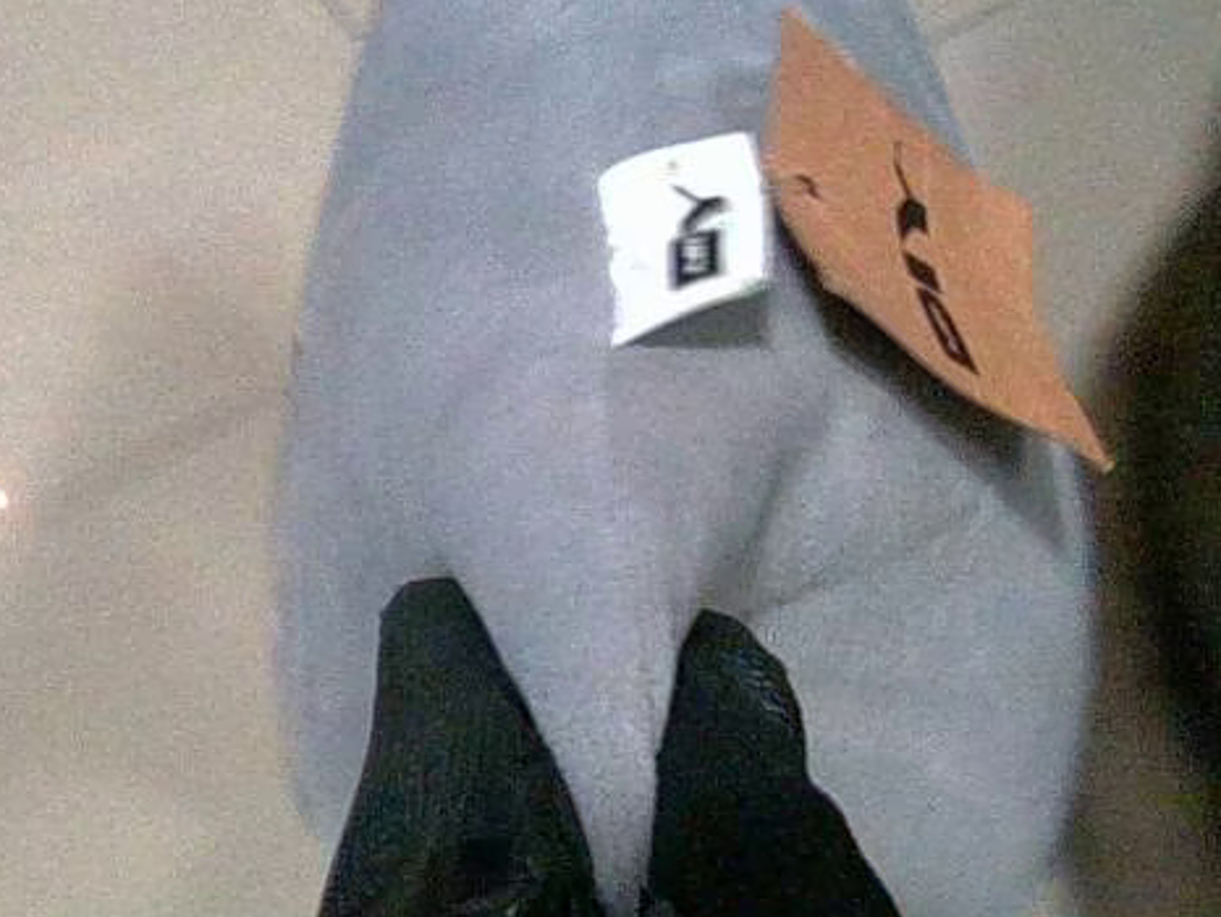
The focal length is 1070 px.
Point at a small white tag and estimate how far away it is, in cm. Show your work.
Pixel: (687, 203)
Opposite edges: (608, 245), (765, 232)
Size in the image = sqrt((765 - 608)^2 + (245 - 232)^2) = 158 px
True size ≈ 1.6 cm
Distance from the camera = focal length * true size / size in the image = 1070 * 1.6 / 158 = 10.8 cm
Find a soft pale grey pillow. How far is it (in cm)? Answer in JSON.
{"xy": [758, 465], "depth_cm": 9.8}
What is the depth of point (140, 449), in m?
0.610
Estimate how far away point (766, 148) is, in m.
0.118
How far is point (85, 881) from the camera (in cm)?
52.1
